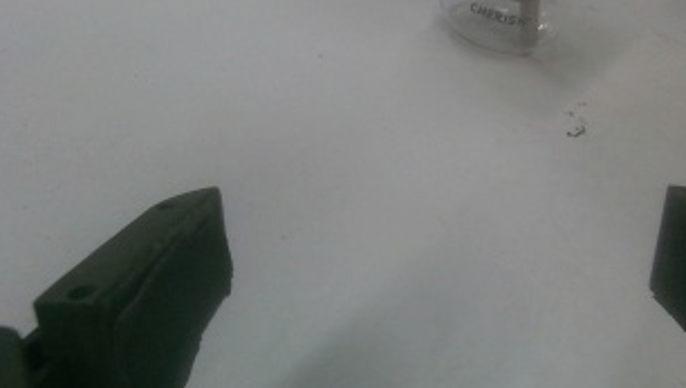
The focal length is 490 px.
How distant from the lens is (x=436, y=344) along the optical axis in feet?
0.504

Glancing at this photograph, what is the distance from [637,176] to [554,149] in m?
0.038

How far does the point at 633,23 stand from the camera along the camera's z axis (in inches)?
11.54

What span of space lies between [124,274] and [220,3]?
0.796 feet

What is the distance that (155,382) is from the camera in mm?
71

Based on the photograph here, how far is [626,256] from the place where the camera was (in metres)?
0.178

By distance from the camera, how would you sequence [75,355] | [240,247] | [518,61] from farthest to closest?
[518,61] > [240,247] > [75,355]

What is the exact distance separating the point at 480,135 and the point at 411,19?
0.331 feet

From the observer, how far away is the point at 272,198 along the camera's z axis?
0.616 feet

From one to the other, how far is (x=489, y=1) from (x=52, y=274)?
217 mm

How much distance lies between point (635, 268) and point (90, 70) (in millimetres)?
247

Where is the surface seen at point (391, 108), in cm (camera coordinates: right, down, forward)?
(2.3, -4.0, 22.6)

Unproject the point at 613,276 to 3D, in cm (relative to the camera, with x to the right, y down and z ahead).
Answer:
(10.0, 3.1, 17.2)

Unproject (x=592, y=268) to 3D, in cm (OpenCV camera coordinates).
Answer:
(9.3, 2.8, 17.4)

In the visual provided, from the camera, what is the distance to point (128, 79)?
0.229m

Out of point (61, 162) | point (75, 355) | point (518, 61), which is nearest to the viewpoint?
point (75, 355)

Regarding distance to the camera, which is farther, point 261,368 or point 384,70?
point 384,70

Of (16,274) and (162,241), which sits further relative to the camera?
(16,274)

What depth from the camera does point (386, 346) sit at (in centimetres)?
15.2

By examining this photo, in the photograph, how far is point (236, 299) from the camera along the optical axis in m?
0.161

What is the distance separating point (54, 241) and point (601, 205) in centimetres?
20.5

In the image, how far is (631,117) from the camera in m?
0.233

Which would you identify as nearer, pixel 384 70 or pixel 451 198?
pixel 451 198
